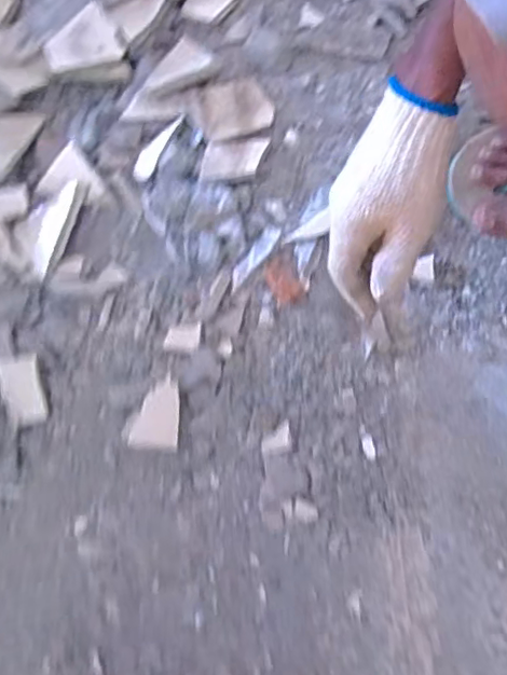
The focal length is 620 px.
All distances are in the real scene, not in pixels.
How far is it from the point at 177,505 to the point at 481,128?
1.393 ft

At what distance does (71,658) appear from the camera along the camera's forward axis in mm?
573

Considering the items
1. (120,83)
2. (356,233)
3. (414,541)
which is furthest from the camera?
(120,83)

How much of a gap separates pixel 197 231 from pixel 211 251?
0.026m

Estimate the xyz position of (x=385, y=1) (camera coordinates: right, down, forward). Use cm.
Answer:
(13.4, -33.9, 56.6)

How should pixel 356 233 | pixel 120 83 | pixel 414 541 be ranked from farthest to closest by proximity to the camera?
pixel 120 83
pixel 414 541
pixel 356 233

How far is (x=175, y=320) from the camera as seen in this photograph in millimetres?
587

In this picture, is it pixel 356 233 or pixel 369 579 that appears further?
pixel 369 579

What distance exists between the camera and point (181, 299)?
593mm

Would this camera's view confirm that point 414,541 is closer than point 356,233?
No

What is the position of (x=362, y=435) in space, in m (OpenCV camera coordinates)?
(0.101, 0.082, 0.548)

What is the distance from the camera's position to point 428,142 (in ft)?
1.253

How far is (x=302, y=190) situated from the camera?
0.587 meters

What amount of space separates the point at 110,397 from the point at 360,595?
27.4cm

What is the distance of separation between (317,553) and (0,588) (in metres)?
0.265

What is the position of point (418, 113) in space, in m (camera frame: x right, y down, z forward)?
(0.108, -0.147, 0.374)

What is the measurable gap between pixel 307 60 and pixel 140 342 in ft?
1.048

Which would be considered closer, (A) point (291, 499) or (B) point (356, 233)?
(B) point (356, 233)

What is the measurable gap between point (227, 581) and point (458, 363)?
27.0 cm

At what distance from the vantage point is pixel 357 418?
55.0cm

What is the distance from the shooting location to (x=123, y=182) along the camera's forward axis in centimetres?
61.2

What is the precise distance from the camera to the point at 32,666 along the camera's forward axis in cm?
57.7

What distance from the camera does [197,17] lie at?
60.7 cm
